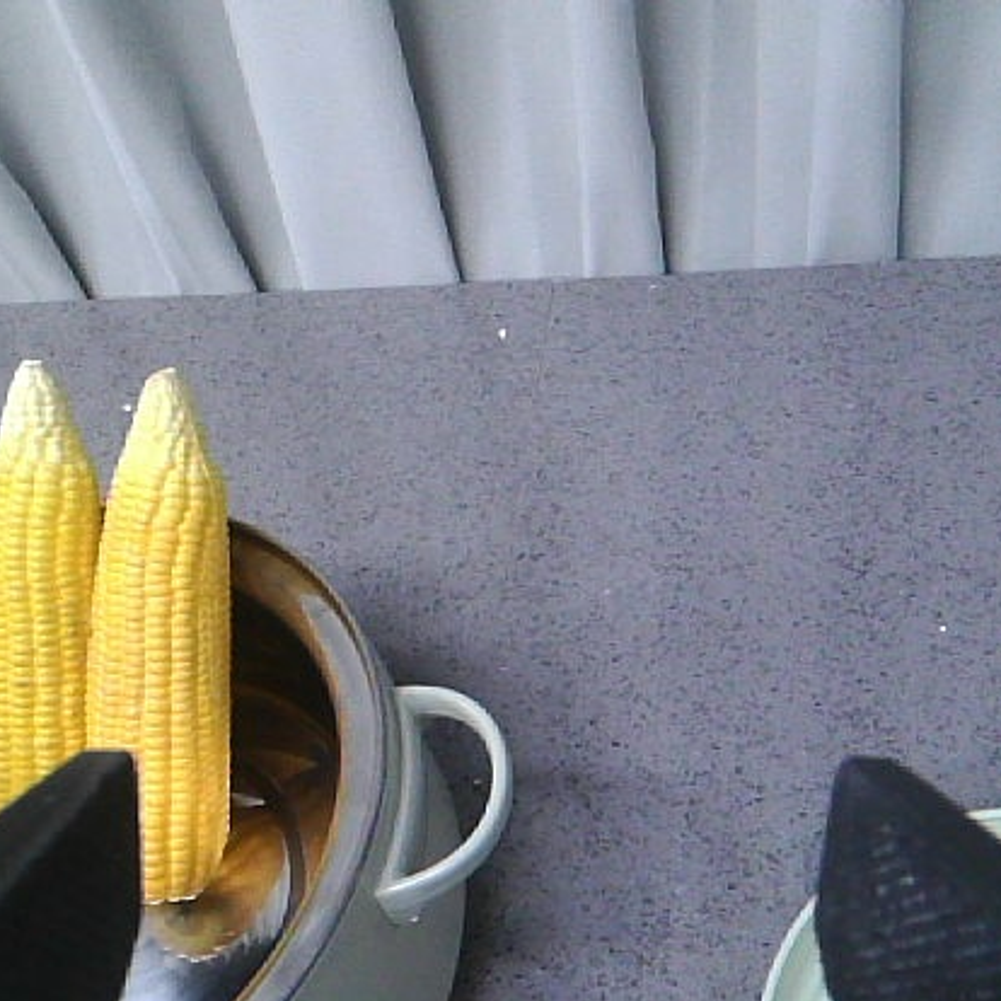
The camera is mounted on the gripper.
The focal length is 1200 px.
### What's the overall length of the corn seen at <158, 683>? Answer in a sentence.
Taking its longest dimension, the corn seen at <158, 683> measures about 17.7 cm.

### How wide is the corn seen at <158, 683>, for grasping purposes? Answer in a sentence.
The corn seen at <158, 683> has a width of 4.4 cm.

